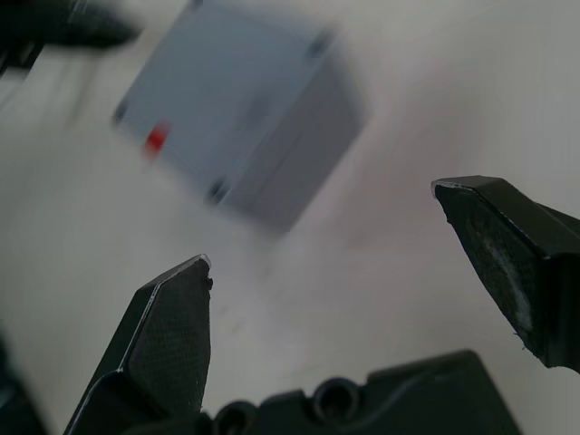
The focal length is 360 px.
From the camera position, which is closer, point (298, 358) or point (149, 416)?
point (149, 416)

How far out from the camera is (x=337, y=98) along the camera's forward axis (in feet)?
0.425

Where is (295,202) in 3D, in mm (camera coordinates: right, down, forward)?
(2, -5, 146)

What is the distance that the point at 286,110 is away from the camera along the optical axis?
4.29 inches

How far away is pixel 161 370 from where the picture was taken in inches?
2.79

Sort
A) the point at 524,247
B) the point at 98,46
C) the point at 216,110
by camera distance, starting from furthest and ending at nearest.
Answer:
1. the point at 98,46
2. the point at 216,110
3. the point at 524,247

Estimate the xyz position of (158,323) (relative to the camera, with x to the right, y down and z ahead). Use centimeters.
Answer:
(-2.8, 2.3, 7.4)

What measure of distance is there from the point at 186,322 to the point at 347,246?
0.078 metres

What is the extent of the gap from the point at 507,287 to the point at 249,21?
0.114 metres

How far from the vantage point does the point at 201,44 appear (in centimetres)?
12.6

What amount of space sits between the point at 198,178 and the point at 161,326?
5.1 centimetres

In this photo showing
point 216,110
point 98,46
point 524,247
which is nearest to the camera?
point 524,247

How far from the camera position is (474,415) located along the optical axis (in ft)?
0.145

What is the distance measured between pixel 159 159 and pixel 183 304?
54 millimetres

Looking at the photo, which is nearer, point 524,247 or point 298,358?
point 524,247

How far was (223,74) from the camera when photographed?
0.119 m

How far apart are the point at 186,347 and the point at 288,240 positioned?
0.252 ft

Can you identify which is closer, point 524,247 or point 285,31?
point 524,247

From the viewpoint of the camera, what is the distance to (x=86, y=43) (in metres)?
0.195

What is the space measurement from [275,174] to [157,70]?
58 millimetres

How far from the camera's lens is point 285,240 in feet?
0.501

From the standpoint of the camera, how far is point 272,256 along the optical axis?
0.496 ft

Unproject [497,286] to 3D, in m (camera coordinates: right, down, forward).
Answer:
(0.045, 0.016, 0.077)
